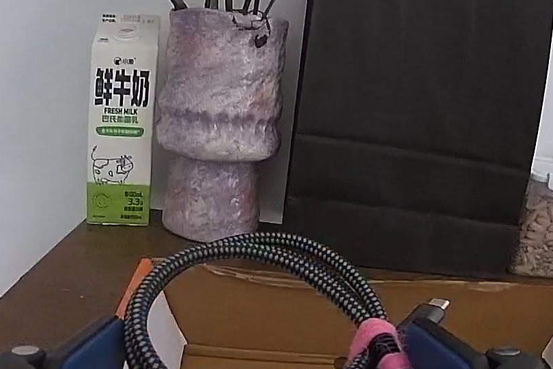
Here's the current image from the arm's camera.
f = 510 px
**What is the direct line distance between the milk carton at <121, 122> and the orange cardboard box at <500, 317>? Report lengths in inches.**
Roughly 16.2 inches.

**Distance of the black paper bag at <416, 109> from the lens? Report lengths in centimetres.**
49.2 centimetres from the camera.

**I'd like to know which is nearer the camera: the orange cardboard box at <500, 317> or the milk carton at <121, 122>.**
The orange cardboard box is nearer.

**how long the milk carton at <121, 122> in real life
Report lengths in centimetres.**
That's around 23.4 centimetres.

